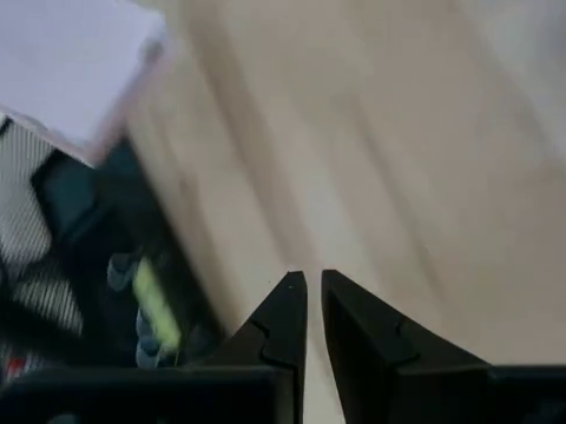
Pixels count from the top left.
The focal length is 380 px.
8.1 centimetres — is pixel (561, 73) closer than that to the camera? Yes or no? no
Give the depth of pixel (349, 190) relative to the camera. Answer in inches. 7.8 inches from the camera.
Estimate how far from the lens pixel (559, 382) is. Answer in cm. That's 3.5 centimetres.
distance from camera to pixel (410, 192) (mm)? Estimated at 185 millimetres.
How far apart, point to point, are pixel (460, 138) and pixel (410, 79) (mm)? Roughly 38 millimetres in a straight line.
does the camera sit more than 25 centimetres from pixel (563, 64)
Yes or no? no
